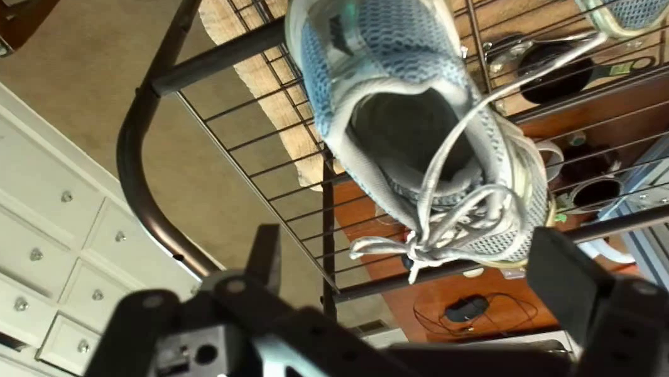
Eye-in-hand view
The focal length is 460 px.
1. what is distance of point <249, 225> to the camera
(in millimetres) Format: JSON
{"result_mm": 2102}
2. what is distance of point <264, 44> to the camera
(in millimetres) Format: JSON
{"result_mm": 269}
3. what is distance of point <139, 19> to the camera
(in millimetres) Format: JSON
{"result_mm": 1386}
